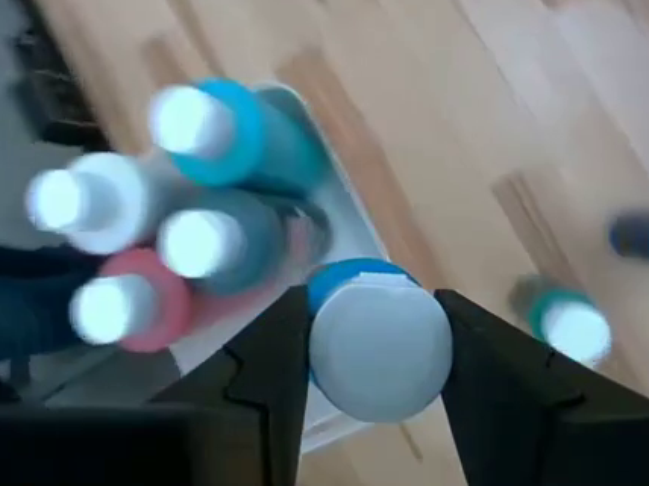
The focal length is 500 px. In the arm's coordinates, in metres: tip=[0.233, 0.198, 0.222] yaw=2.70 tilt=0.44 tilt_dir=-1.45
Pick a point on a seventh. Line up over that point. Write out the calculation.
Seventh: pixel (381, 347)
Spot straight below the gripper: (375, 308)
Error right in the image ≈ 0.004 m
Error up in the image ≈ -0.003 m
Image right, in the arm's axes = (cos(yaw), sin(yaw)) = (cos(2.70), sin(2.70)) = (-0.904, 0.427)
Image up, in the arm's axes = (-sin(yaw), cos(yaw)) = (-0.427, -0.904)
Move = error right × image right + error up × image up = 0.004 × (-0.904, 0.427) + (-0.003) × (-0.427, -0.904) = (-0.002, 0.004) m
Target = tip + move = (0.233, 0.198) + (-0.002, 0.004) = (0.231, 0.202) m
Length of the move = √((-0.002)² + 0.004²) = 0.004 m
Already lined up (within 0.02 m)? 0.004 < 0.02, so yes
